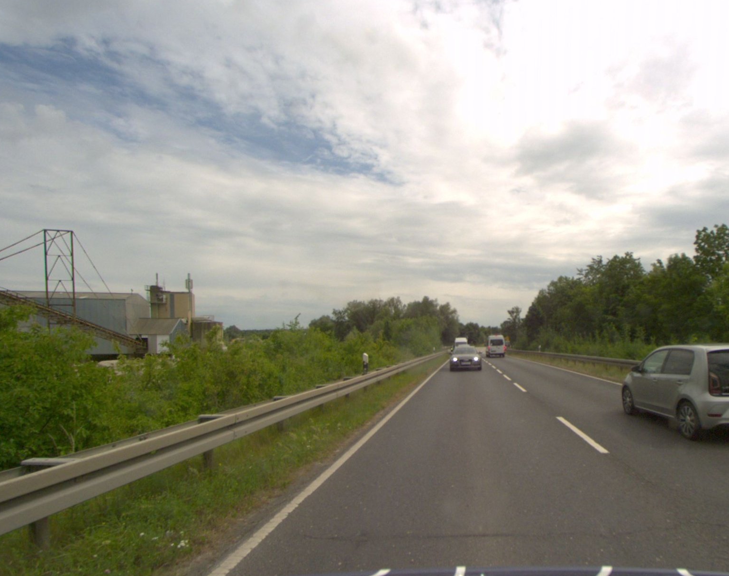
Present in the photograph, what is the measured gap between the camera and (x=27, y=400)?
5.18 m

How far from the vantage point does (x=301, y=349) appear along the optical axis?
1607cm

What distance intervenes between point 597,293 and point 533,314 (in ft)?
32.1

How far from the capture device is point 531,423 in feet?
26.3

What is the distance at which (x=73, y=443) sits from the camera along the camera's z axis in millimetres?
5629

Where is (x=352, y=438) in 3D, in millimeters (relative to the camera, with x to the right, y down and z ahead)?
(-155, 2682, 7637)

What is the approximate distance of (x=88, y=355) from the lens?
6.47 m

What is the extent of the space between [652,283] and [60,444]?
4195 centimetres

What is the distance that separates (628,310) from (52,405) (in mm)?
40935

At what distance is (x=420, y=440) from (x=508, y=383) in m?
10.2

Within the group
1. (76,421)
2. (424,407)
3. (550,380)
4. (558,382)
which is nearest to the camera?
(76,421)

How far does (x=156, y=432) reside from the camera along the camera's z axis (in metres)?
7.79

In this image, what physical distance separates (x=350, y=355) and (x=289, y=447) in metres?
14.7

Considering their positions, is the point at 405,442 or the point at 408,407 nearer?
the point at 405,442

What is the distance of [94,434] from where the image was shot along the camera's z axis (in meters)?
5.82

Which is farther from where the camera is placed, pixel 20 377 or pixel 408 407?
pixel 408 407

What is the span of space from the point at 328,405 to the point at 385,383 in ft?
25.3

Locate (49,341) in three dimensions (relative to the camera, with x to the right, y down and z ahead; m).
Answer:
(-3.99, 0.78, 6.74)

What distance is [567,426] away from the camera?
7.44 meters

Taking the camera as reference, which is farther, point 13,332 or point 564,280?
point 564,280

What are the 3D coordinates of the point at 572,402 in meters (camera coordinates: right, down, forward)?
(5.62, 3.02, 10.46)

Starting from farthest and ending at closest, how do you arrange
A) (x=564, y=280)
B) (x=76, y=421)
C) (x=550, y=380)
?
(x=564, y=280)
(x=550, y=380)
(x=76, y=421)

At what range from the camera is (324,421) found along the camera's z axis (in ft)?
28.1
